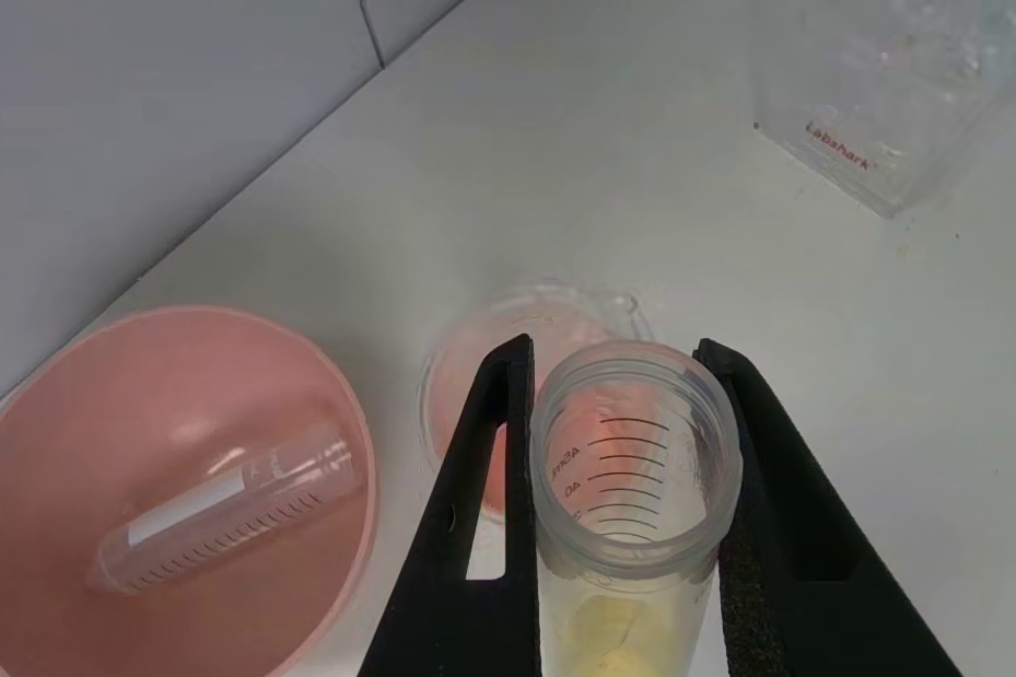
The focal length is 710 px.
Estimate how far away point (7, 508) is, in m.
0.261
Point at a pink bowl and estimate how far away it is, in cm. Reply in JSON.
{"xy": [194, 384], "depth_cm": 30.0}
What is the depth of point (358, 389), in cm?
33.7
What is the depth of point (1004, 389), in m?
0.326
